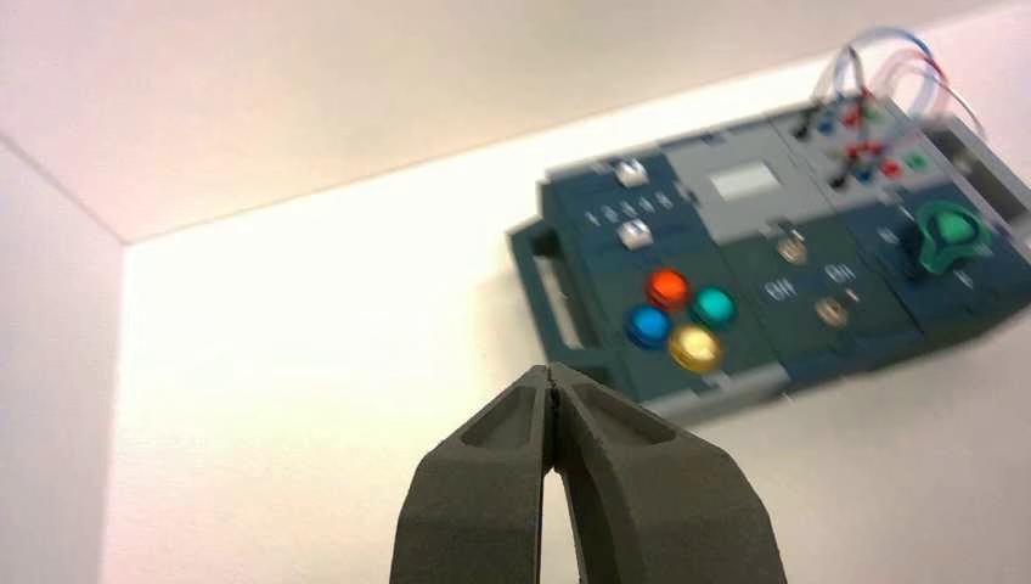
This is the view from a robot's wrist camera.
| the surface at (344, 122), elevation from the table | 67 mm |
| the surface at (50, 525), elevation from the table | 34 mm |
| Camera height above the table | 411 mm |
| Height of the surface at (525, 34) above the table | 107 mm |
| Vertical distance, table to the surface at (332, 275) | 0 mm |
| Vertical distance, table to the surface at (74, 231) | 53 mm |
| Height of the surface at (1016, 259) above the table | 77 mm |
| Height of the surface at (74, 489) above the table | 21 mm |
